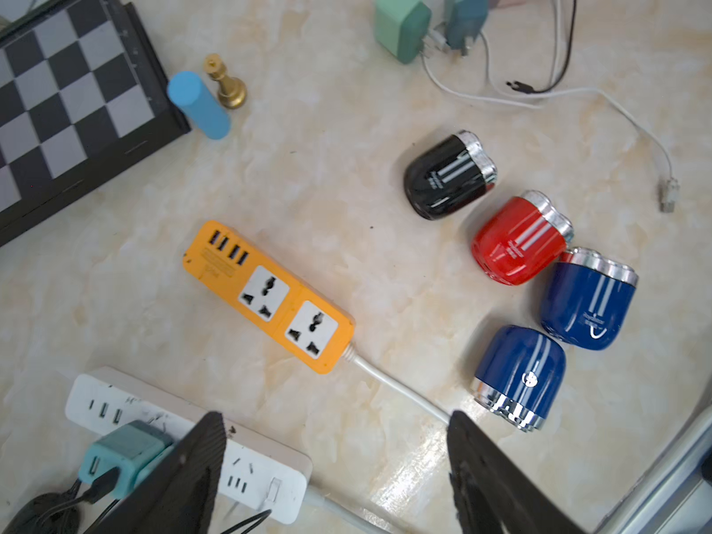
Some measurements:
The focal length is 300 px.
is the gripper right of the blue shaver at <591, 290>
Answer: no
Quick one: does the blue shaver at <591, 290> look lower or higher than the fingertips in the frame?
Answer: higher
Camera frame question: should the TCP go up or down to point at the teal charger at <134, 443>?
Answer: down
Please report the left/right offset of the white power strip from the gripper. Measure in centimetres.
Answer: 5.8 to the left
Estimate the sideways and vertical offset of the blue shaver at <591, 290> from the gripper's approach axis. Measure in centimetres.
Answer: 19.4 to the right / 3.3 down
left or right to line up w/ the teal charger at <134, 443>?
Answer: left
